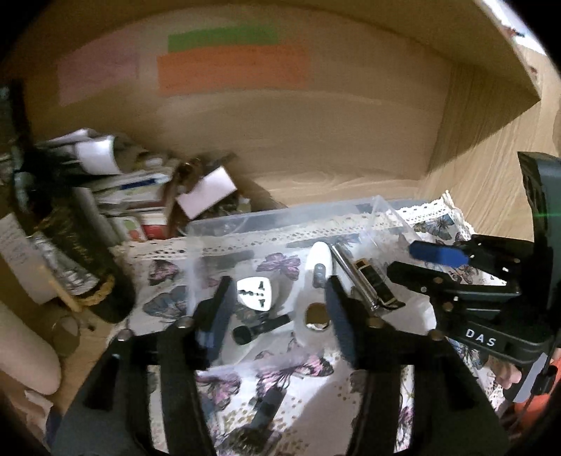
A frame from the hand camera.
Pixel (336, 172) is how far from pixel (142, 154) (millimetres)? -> 315 millimetres
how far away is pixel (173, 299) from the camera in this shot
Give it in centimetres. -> Looks like 21.8 centimetres.
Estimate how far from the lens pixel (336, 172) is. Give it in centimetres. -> Looks like 36.7 centimetres.
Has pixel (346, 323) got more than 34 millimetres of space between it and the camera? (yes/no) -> yes
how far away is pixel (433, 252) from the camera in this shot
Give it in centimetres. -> About 15.1 centimetres.
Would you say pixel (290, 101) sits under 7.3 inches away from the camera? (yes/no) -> no
